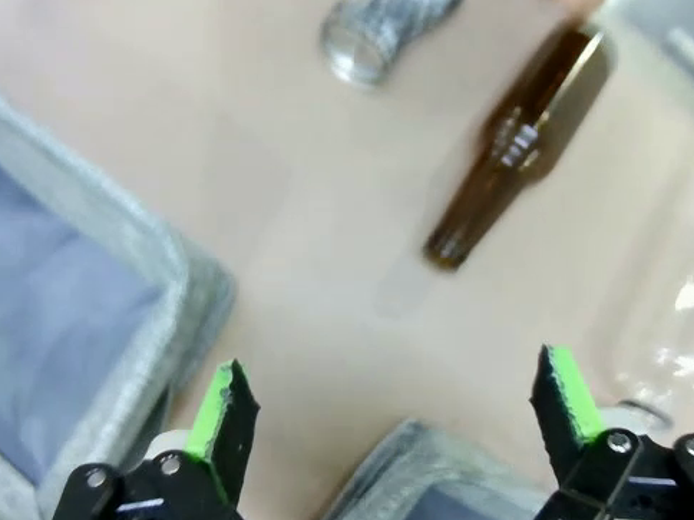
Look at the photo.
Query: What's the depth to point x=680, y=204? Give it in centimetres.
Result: 34.2
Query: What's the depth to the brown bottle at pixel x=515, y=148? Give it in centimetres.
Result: 28.9
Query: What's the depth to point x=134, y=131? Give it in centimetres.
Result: 31.6
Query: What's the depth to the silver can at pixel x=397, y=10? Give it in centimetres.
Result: 29.7
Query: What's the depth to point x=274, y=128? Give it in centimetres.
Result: 32.4
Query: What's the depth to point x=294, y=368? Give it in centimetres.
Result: 30.3
